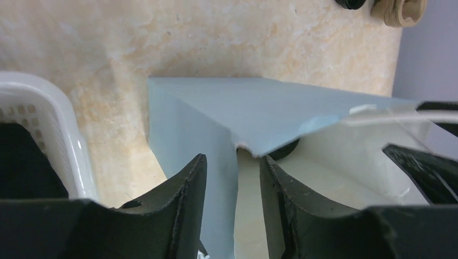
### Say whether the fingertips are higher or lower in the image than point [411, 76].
Lower

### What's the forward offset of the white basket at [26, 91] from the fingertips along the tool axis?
6.8 centimetres

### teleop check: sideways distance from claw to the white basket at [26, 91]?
Left by 17.4 centimetres

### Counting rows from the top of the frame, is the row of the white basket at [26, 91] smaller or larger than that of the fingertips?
Smaller

